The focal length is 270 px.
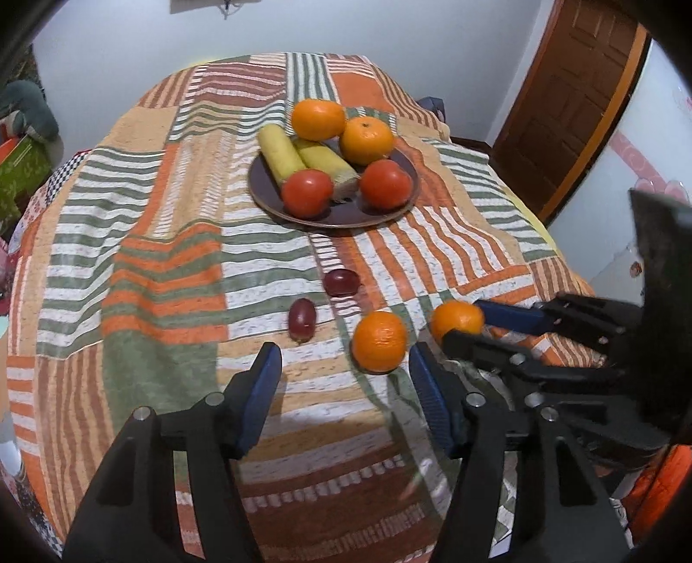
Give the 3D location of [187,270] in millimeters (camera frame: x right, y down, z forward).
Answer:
(-131, -8, 192)

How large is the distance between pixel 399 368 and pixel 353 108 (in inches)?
18.23

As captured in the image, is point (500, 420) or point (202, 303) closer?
point (500, 420)

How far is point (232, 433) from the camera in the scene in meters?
0.06

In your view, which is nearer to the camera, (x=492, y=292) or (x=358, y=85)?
(x=492, y=292)

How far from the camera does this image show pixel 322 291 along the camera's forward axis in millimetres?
197

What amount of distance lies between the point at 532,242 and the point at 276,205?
30.7cm

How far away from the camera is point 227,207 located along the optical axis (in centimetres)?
24.2

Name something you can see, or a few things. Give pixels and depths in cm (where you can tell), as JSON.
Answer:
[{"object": "dark plate", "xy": [389, 212], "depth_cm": 25.2}, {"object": "brown wooden door", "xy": [562, 87]}]

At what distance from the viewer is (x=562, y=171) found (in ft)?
4.30

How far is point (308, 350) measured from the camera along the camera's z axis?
0.17 meters

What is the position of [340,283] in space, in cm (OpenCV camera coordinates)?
(-0.5, 0.3, 19.5)

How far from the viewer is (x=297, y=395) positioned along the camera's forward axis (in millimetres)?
143

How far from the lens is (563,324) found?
0.415 feet

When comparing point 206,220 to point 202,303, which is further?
point 206,220

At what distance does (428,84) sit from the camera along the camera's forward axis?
1301 mm

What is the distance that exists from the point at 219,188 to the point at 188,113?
0.22 metres

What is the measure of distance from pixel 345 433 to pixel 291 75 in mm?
627
